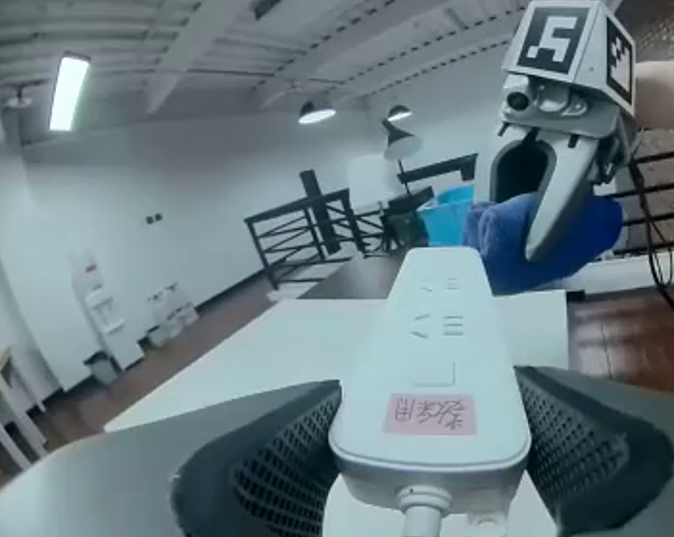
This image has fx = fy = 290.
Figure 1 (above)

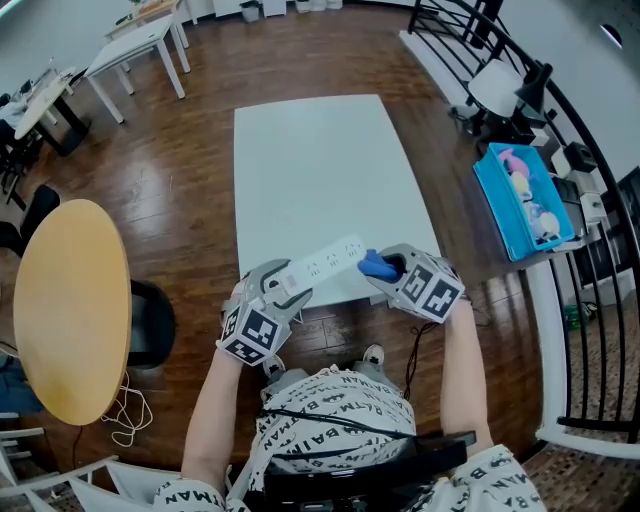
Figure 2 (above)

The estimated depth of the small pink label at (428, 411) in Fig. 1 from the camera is ninety millimetres.
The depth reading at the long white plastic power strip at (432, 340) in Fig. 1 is one hundred thirteen millimetres.
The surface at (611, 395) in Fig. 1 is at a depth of fifty-seven millimetres.
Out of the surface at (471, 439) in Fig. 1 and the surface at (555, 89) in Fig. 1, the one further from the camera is the surface at (555, 89) in Fig. 1.
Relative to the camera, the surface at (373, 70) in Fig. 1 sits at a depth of four thousand three hundred thirty-eight millimetres.
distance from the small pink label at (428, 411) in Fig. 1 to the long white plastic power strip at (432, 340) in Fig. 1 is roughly thirty-one millimetres
